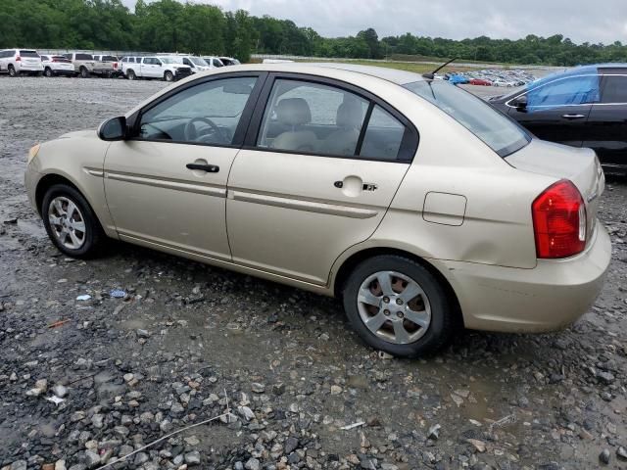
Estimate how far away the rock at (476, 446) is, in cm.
264.5
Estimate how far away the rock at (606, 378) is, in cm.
316.8
